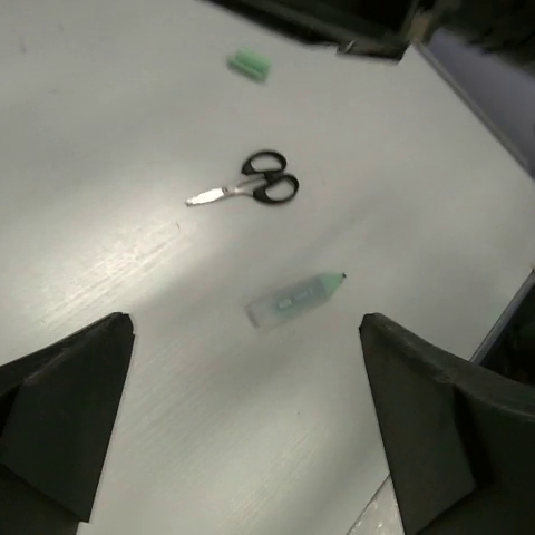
(1) What is the depth gap between the gripper fingertips and the scissors, along the approach direction only?
Solution: 27.1 cm
(2) Could you work out how far sideways the hand must move to line up with the scissors?
Solution: right: 1.0 cm
